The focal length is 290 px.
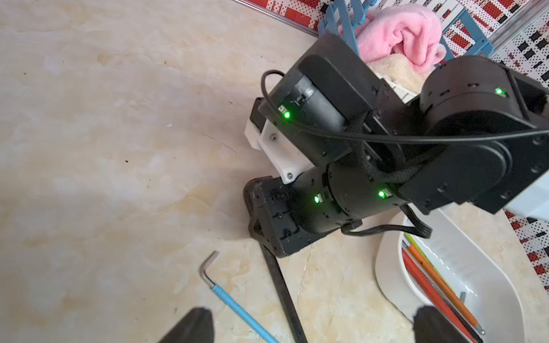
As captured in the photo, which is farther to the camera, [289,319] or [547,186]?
[289,319]

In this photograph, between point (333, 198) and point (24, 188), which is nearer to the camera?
point (333, 198)

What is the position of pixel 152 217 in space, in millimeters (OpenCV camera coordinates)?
(-123, 44, 316)

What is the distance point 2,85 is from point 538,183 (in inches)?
17.83

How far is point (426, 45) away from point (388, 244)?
15.14 inches

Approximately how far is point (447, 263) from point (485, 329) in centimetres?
10.8

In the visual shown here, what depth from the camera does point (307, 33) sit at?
65.7cm

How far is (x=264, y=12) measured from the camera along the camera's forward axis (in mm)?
619

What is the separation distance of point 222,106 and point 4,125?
8.87 inches

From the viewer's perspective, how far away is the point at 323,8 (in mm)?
652

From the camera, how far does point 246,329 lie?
0.303 metres

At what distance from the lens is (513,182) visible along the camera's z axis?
5.60 inches

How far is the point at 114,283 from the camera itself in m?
0.276

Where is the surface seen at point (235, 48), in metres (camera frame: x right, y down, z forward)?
(-0.065, -0.205, 0.515)

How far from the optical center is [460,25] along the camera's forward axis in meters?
0.702

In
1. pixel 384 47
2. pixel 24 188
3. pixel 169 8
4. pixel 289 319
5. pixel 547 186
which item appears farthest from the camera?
pixel 384 47

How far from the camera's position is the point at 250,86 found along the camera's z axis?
0.481m

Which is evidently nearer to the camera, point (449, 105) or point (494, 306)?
point (449, 105)

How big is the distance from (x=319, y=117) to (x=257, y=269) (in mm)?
214

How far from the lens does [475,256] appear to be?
0.448 metres

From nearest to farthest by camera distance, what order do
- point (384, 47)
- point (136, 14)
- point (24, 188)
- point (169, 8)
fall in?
point (24, 188) < point (136, 14) < point (169, 8) < point (384, 47)

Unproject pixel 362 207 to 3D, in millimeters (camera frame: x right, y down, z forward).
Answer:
(65, 24, 204)

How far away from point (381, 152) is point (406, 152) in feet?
0.049
